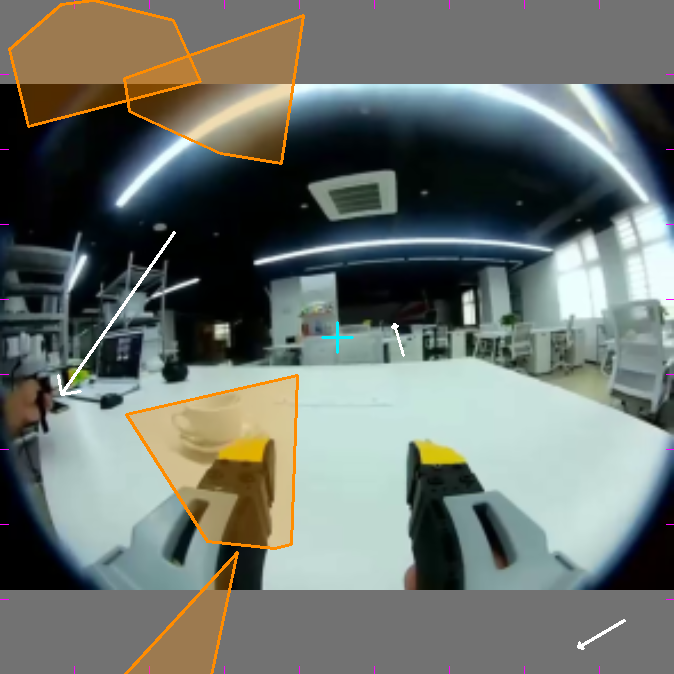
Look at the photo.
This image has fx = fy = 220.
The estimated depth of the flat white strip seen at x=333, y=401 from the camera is 52.8 centimeters.
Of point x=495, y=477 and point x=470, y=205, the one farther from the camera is point x=470, y=205.
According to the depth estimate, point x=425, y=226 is 312.9 centimeters from the camera.
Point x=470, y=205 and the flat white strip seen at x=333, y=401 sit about 328.1 centimeters from each other.
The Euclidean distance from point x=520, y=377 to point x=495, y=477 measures 50.0 centimeters.
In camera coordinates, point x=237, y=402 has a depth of 30.7 centimeters.
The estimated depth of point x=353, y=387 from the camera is 65.1 centimeters.
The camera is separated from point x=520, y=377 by 49.9 centimeters.
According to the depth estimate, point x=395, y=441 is 30.3 centimeters from the camera.
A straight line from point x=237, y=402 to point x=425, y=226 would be 375.4 centimeters long.
